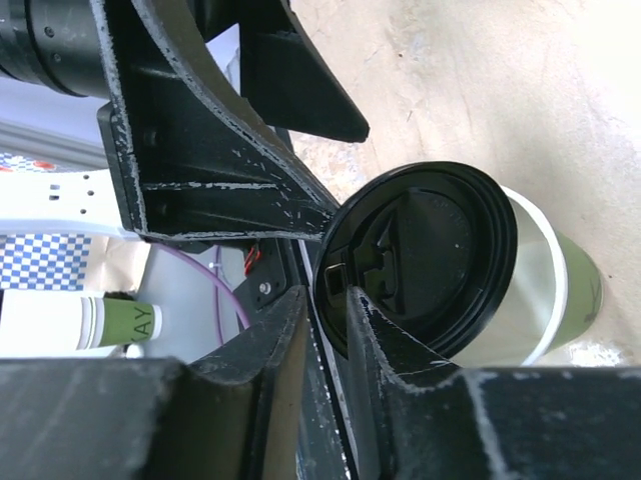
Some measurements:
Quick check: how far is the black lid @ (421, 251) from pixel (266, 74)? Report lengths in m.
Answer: 0.132
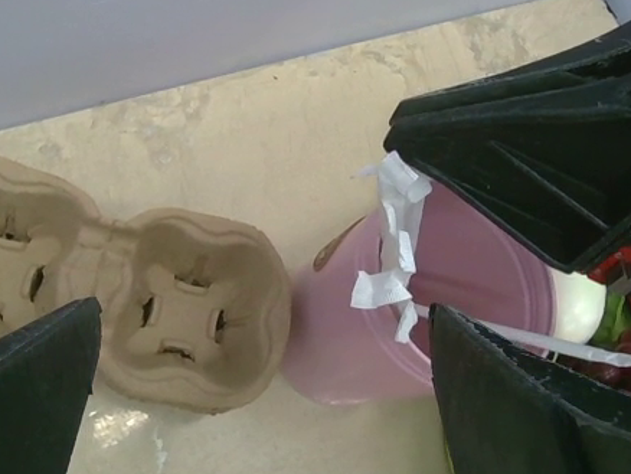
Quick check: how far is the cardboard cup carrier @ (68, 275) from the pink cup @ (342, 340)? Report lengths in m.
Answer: 0.145
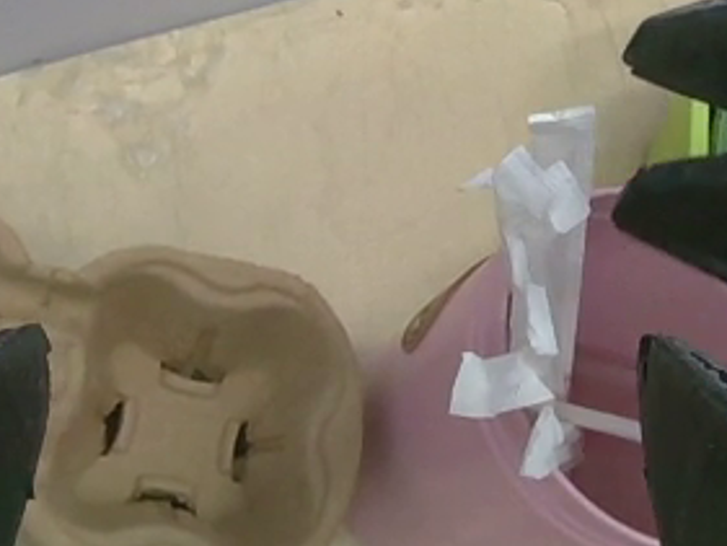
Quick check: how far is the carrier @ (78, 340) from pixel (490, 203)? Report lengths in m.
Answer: 0.217
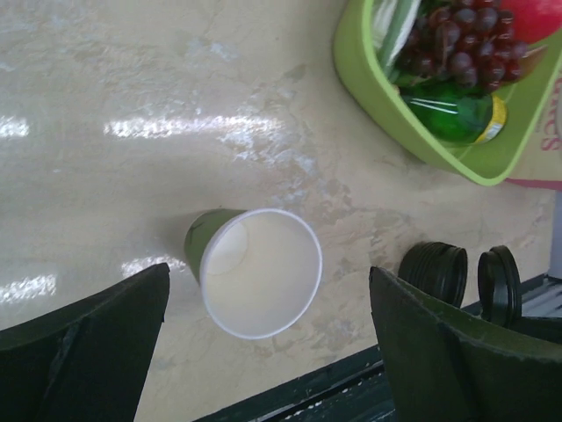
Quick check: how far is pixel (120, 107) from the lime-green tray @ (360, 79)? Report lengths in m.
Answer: 0.210
